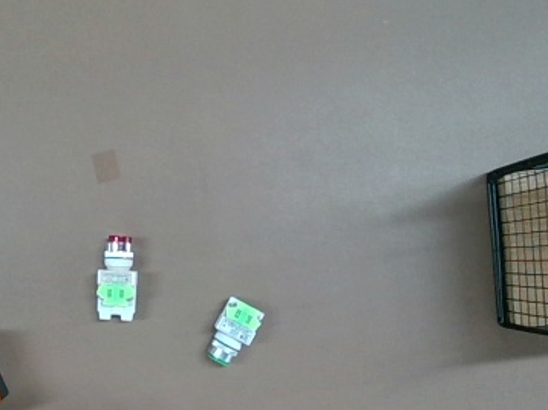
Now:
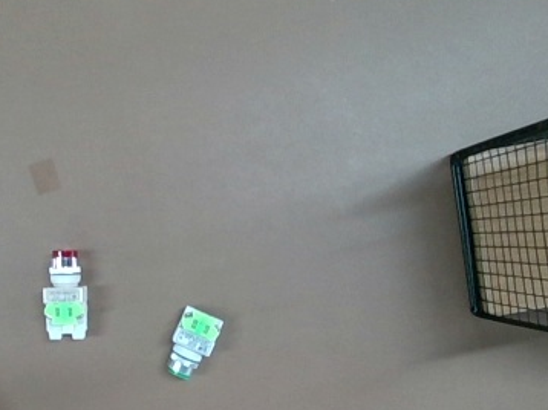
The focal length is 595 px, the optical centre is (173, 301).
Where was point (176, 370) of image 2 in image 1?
[217, 356]
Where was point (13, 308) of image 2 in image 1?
[66, 287]
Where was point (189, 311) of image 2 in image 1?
[232, 301]
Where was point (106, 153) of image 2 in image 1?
[165, 149]
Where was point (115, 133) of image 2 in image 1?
[175, 131]
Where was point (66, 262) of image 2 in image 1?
[121, 247]
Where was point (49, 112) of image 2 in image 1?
[115, 106]
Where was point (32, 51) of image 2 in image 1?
[104, 49]
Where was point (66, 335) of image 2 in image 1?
[115, 316]
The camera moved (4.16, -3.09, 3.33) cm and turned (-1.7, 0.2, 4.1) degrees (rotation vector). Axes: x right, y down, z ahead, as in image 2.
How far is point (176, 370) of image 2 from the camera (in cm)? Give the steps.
Match in image 1: (217, 356)
Lens distortion: small
Corrected for the turn = (217, 356) rotated by (1.7, -0.2, -4.1) degrees = (218, 335)
Parallax in x = 218 − 176 = 42 px
Pixels from centre = 218 − 173 = 45 px
Depth = (focal length × move right − pixels from centre × move ahead) ÷ parallax = (595 × 4.16 − 45 × 3.33) ÷ 42 = (2475.2 − 149.85) ÷ 42 = 2325.35 ÷ 42 = 55.4 cm
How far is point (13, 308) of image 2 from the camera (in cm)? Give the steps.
Match in image 1: (66, 287)
Lens distortion: small
Corrected for the turn = (66, 287) rotated by (1.7, -0.2, -4.1) degrees = (62, 277)
Parallax in x = 62 − 13 = 49 px
Pixels from centre = 62 − 173 = -111 px
Depth = (focal length × move right − pixels from centre × move ahead) ÷ parallax = (595 × 4.16 − (-111) × 3.33) ÷ 49 = (2475.2 − (-369.63)) ÷ 49 = 2844.83 ÷ 49 = 58.1 cm
